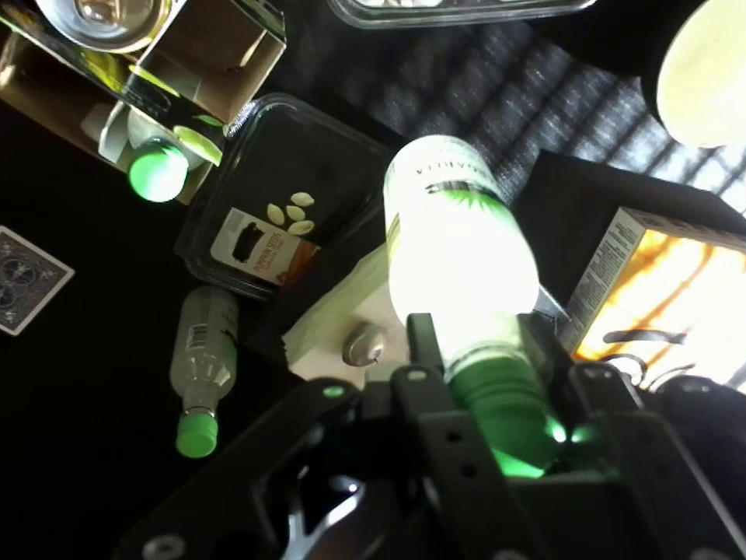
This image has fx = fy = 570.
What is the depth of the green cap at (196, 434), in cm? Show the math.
Real size ≈ 2.9 cm
Edges: (194, 457), (199, 413)
Size in the image = √((199 - 194)² + (457 - 413)²) = 44 px
Distance = focal length · real size / size in the image = 570 · 2.9 / 44 = 37.6 cm
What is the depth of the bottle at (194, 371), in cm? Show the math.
Real size ≈ 4.8 cm
Edges: (170, 370), (235, 373)
Size in the image = √((235 - 170)² + (373 - 370)²) = 65 px
Distance = focal length · real size / size in the image = 570 · 4.8 / 65 = 42.1 cm
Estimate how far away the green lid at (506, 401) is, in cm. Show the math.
Real size ≈ 2.8 cm
Edges: (477, 361), (550, 462)
Size in the image = √((550 - 477)² + (462 - 361)²) = 125 px
Distance = focal length · real size / size in the image = 570 · 2.8 / 125 = 12.8 cm
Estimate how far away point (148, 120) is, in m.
0.266
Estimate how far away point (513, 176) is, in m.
0.504
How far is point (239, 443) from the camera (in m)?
0.103
